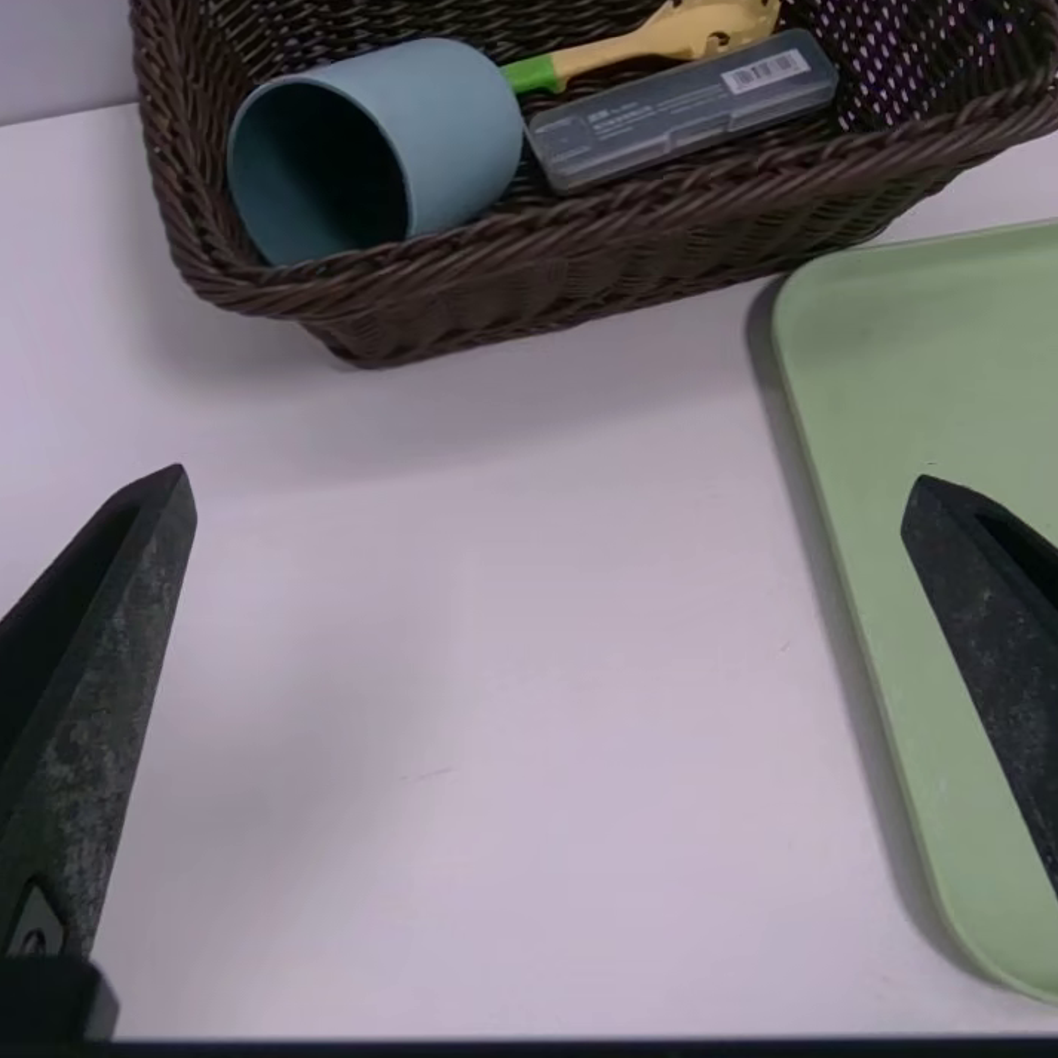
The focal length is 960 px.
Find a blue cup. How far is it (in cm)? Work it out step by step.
Pixel: (410, 98)
Edge pixels: (232, 188), (518, 110)
Span in the image = sqrt((518 - 232)^2 + (188 - 110)^2) = 296 px
Real span ≈ 11.1 cm
Depth = focal length * real span / span in the image = 960 * 11.1 / 296 = 36.0 cm
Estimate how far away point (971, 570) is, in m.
0.108
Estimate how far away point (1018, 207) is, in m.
0.391
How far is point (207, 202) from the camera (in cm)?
30.5
